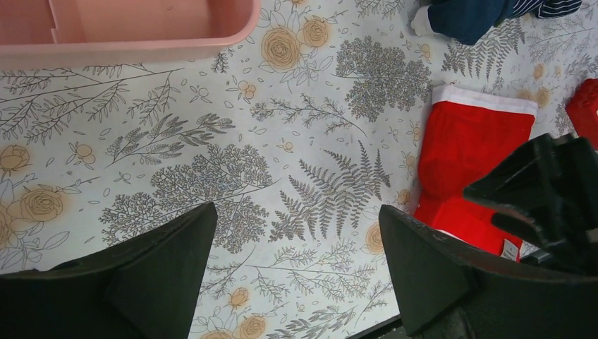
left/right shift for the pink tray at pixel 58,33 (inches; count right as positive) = -5
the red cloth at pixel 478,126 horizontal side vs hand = right
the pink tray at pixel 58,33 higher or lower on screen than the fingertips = higher
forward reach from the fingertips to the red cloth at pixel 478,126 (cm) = 21
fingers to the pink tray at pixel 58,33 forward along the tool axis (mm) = 88
